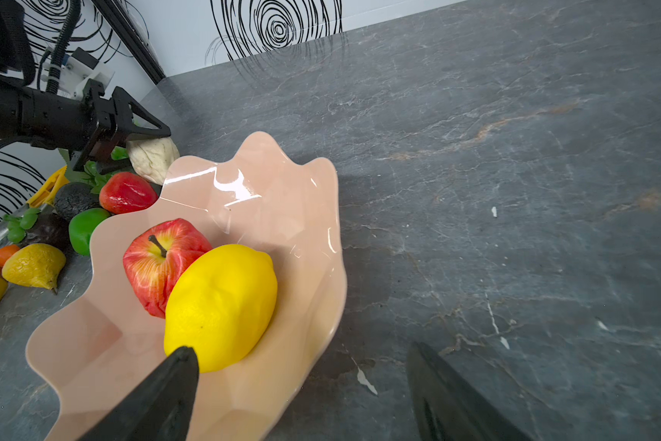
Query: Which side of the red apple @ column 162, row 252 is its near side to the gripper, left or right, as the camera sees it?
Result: right
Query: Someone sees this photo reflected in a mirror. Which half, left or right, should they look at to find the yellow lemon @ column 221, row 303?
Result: right
